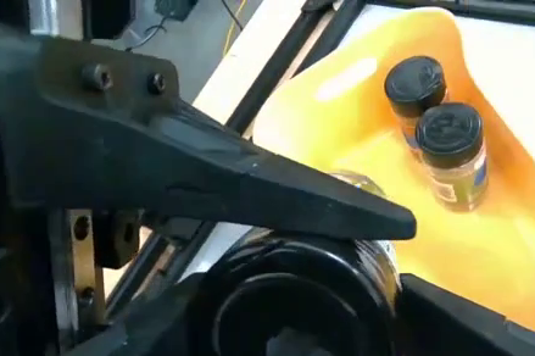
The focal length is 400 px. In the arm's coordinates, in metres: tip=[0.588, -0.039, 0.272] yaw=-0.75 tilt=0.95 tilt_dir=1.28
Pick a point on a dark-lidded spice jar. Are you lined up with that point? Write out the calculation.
Dark-lidded spice jar: pixel (290, 321)
Spot straight below the gripper: (305, 287)
Error right in the image ≈ 0.007 m (as if seen from straight overhead; perspective puts the point's pixel left of the landing spot)
Error up in the image ≈ -0.014 m
Image right, in the arm's axes = (cos(yaw), sin(yaw)) = (cos(-0.75), sin(-0.75)) = (0.732, -0.682)
Image up, in the arm's axes = (-sin(yaw), cos(yaw)) = (0.682, 0.732)
Move = error right × image right + error up × image up = 0.007 × (0.732, -0.682) + (-0.014) × (0.682, 0.732) = (-0.004, -0.015) m
New position = tip + move = (0.588, -0.039) + (-0.004, -0.015) = (0.584, -0.054) m
Distance to move = √((-0.004)² + (-0.015)²) = 0.016 m
Lined up (within 0.02 m)? 0.016 < 0.02, so yes
